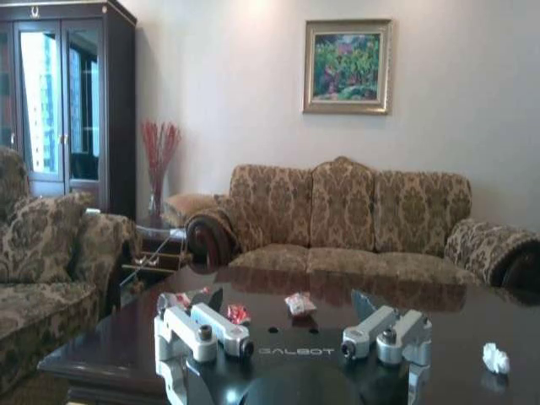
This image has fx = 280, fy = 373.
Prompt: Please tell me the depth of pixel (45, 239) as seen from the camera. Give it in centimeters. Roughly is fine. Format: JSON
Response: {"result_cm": 134}

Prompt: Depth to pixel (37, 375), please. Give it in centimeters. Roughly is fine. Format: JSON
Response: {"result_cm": 106}

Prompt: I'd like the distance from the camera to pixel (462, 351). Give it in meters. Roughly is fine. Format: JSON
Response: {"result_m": 0.77}

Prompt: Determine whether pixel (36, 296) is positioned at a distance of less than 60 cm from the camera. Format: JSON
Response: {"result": false}

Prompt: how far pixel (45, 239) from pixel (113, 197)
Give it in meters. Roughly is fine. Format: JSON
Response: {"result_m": 1.42}

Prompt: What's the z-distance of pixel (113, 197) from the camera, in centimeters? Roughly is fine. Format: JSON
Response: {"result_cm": 268}

